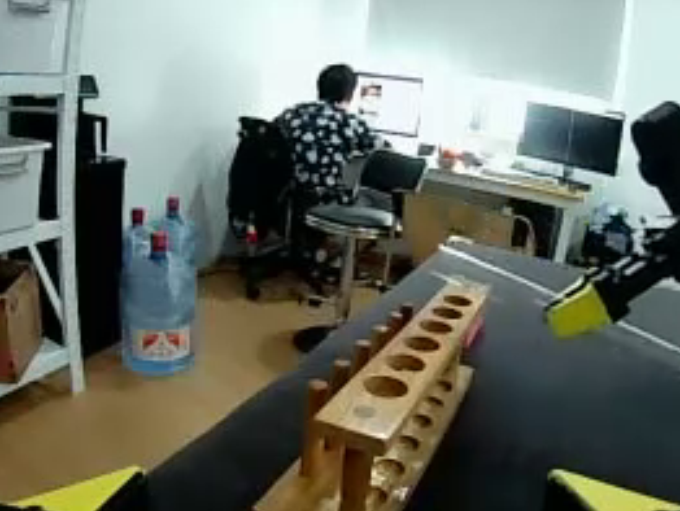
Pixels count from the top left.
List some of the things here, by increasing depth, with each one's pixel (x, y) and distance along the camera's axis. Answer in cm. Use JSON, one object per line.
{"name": "blue water bottle", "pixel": [157, 294], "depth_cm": 172.9}
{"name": "cardboard box", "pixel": [429, 219], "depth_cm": 176.2}
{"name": "black office chair", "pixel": [375, 211], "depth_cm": 197.3}
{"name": "white desk", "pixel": [564, 201], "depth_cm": 222.9}
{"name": "computer monitor", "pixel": [569, 138], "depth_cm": 258.1}
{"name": "computer monitor", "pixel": [390, 105], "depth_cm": 286.8}

